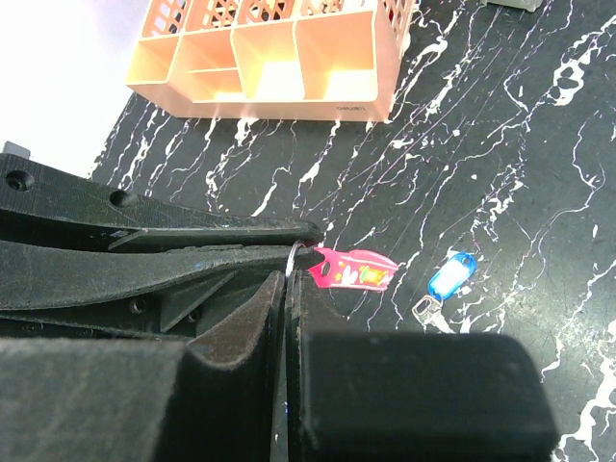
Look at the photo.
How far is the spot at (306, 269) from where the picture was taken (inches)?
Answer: 6.8 in
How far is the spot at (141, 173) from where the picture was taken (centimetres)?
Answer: 56.0 cm
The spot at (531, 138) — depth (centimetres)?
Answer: 33.1 cm
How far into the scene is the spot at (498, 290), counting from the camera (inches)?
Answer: 12.5 in
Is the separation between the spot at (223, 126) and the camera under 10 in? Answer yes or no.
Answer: no
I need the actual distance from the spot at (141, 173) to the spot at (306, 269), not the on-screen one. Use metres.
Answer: 0.472 m
